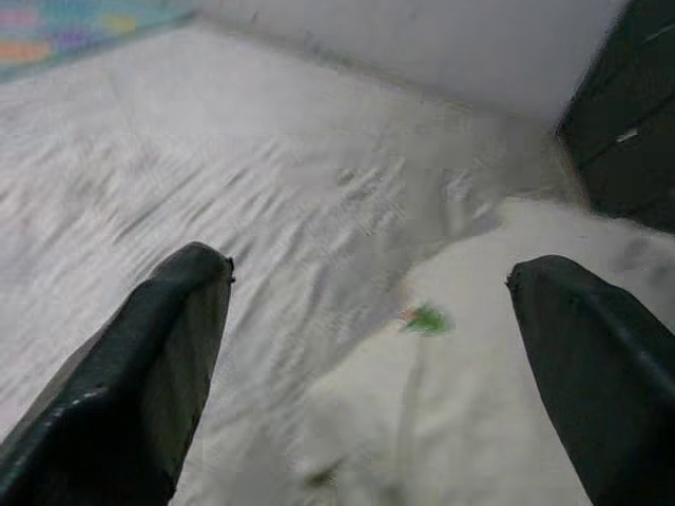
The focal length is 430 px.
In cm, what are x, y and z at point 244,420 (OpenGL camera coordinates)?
(-9.2, -17.2, -43.3)

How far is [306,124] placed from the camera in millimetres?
981

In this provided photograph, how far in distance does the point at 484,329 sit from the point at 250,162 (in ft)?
1.858

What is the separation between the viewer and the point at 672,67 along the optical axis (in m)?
0.814

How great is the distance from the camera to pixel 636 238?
578 mm

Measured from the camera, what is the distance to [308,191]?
77.7 cm

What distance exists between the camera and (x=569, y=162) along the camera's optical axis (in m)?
1.113

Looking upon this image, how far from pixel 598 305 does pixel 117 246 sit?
609 millimetres

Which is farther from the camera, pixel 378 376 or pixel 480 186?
pixel 480 186

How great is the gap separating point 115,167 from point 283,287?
1.231 feet

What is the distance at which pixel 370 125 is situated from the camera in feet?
3.447

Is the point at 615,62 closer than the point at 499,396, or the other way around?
the point at 499,396

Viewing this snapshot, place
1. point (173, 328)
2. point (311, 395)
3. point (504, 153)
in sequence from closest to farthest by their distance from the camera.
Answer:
point (173, 328) < point (311, 395) < point (504, 153)

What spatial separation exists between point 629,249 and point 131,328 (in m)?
0.620

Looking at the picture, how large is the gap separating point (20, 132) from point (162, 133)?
227 mm

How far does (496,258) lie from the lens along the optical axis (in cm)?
47.6

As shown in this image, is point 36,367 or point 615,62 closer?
point 36,367

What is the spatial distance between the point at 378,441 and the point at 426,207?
0.546m

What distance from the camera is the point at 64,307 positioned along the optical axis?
490mm

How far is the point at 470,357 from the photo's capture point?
1.202 ft

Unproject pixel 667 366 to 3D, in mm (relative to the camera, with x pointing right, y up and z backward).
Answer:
(47, -16, -61)

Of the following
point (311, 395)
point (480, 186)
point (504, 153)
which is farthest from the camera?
point (504, 153)

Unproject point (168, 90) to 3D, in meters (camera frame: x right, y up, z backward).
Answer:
(-0.379, 0.361, -0.970)
